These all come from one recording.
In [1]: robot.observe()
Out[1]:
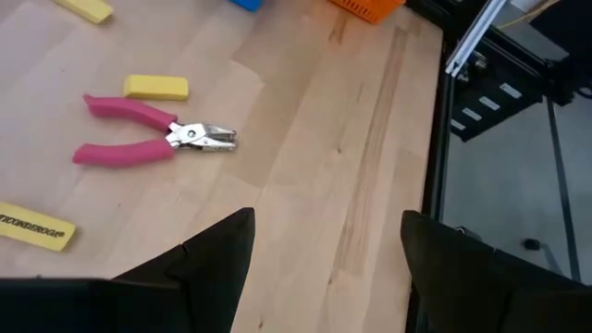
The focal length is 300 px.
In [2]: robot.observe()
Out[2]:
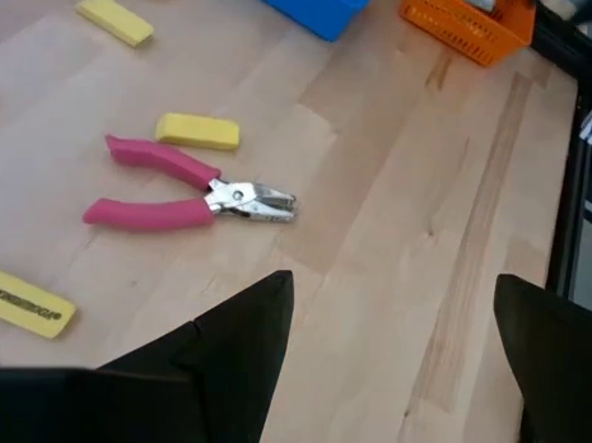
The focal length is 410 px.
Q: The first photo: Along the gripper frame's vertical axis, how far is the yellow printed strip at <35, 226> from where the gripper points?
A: Down by 2.3 inches.
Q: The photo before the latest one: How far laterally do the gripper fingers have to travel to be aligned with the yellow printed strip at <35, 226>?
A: Left by 8.1 inches.
